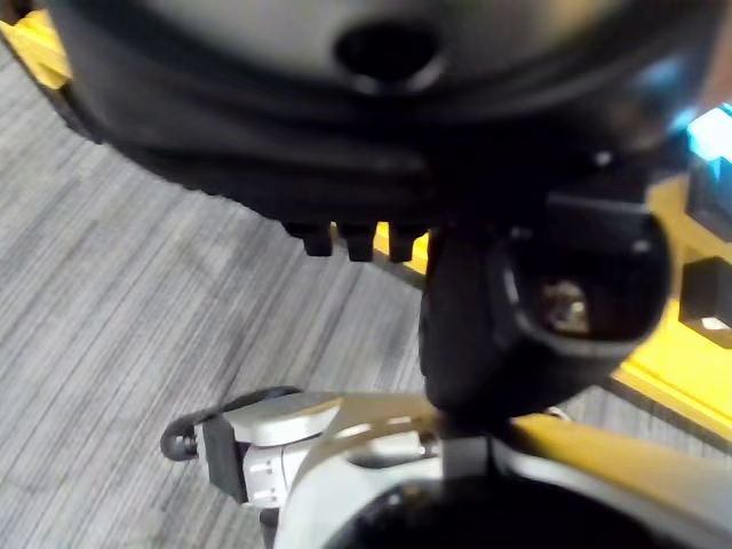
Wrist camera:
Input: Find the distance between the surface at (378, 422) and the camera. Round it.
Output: about 0.14 metres
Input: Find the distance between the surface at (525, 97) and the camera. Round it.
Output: about 0.04 metres
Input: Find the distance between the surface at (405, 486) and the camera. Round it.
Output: about 0.10 metres
